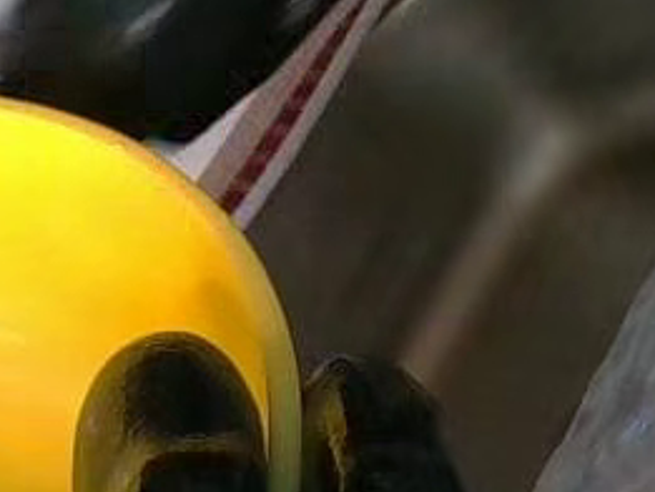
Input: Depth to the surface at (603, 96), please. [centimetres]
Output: The camera sees the surface at (603, 96) at a depth of 58.5 cm.
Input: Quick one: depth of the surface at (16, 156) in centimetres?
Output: The z-distance from the camera to the surface at (16, 156) is 12.6 cm.
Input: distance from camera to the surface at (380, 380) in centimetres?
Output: From where the picture was taken, the surface at (380, 380) is about 8.8 cm away.
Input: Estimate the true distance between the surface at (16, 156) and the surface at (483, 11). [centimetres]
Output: The straight-line distance between the surface at (16, 156) and the surface at (483, 11) is 48.0 cm.
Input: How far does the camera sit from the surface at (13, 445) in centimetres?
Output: The camera's distance to the surface at (13, 445) comes out to 13.7 cm.
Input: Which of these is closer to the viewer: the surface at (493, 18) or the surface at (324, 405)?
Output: The surface at (493, 18) and the surface at (324, 405) differ in depth, and the closer of them is the surface at (324, 405).
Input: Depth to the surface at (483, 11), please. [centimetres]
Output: The estimated depth of the surface at (483, 11) from the camera is 57.6 cm.
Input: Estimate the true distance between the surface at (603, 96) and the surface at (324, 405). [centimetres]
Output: The 3D distance between the surface at (603, 96) and the surface at (324, 405) comes to 52.8 cm.
